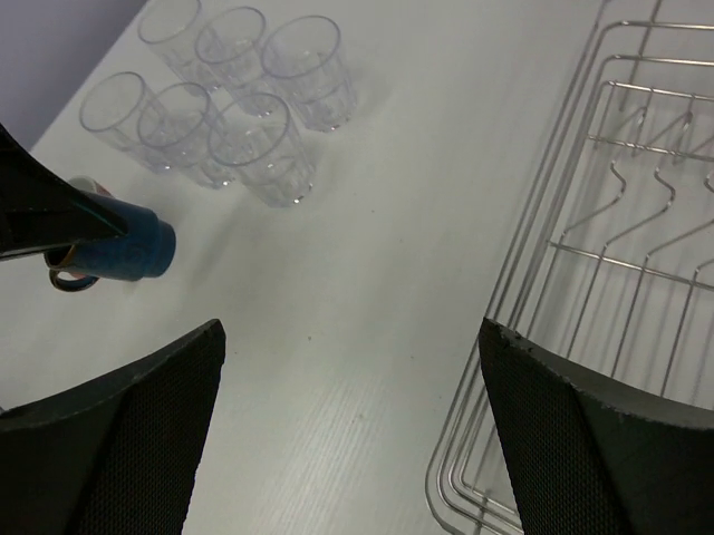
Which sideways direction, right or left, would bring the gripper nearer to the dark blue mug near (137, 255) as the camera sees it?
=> left
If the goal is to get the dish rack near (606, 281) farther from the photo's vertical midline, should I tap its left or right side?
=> left
